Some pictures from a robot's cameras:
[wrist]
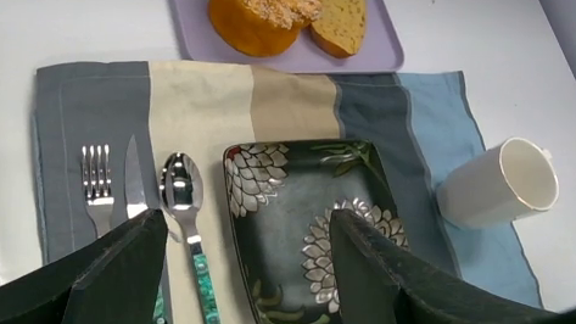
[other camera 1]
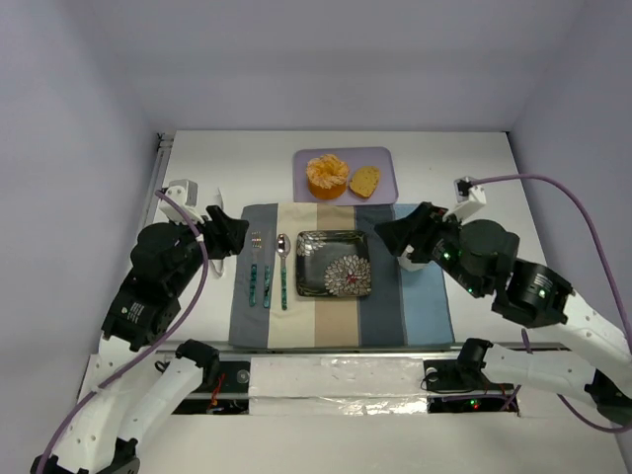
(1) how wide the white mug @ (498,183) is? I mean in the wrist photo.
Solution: 79 mm
